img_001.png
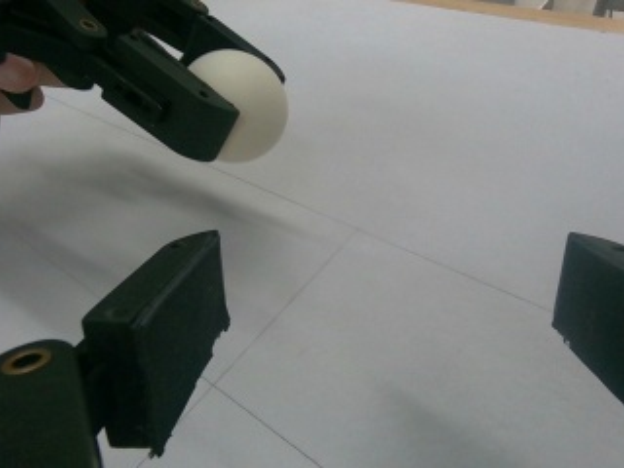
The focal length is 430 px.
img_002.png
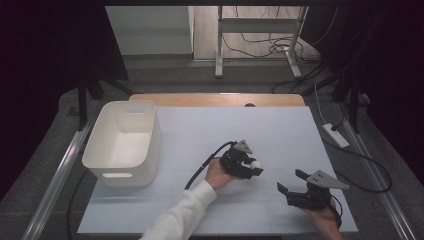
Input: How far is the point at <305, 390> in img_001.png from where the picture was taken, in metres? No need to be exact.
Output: 0.15
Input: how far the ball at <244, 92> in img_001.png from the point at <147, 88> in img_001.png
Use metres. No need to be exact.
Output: 0.03
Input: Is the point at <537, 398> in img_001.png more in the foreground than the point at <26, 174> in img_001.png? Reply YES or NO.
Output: YES
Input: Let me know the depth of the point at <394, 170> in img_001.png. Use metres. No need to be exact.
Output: 0.23
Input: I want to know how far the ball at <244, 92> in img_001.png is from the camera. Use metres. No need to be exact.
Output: 0.15
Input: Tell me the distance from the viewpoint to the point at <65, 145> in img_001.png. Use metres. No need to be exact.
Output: 0.29
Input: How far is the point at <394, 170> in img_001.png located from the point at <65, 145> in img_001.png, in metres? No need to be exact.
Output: 0.21
